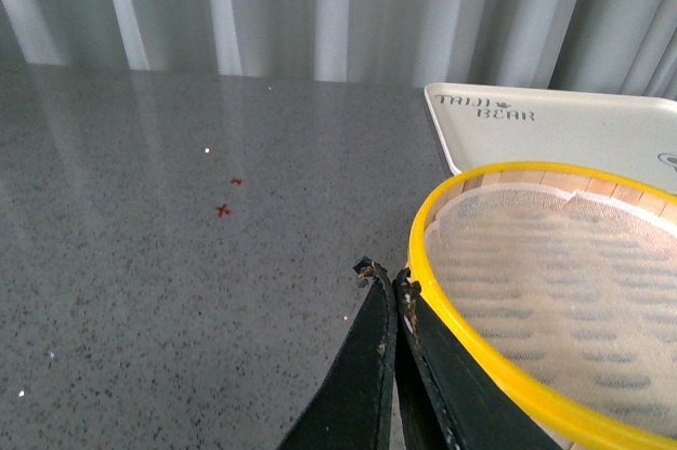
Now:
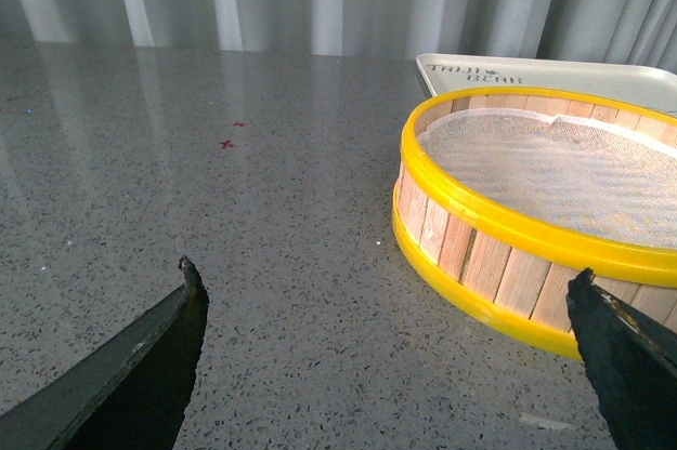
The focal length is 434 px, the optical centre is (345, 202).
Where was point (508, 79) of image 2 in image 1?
[520, 115]
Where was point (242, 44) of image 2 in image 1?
[241, 69]
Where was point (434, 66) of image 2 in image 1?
[443, 97]
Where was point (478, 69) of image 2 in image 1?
[488, 101]
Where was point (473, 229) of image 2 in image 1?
hidden
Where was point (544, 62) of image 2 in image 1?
[558, 93]
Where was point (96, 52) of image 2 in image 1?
[90, 78]
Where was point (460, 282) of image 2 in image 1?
hidden
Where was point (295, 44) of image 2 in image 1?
[297, 69]
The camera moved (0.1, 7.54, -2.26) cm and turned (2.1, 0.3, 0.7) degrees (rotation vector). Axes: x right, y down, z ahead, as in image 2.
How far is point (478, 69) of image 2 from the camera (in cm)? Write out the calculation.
Match in image 1: (488, 101)
Lens distortion: small
Without the rotation = (488, 101) rotated by (-2.1, -0.3, -0.7) degrees = (483, 116)
Parallax in y = 116 - 69 = 47 px
Pixels from centre = 116 - 202 = -86 px
Depth = (focal length * move down - pixels from centre * move ahead) / parallax = (434 * 7.54 - (-86) * (-2.26)) / 47 = (3272.36 - 194.36) / 47 = 3078 / 47 = 65.5 cm
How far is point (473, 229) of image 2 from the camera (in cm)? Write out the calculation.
Match in image 1: hidden, so can't triangulate
Estimated depth: about 21.1 cm
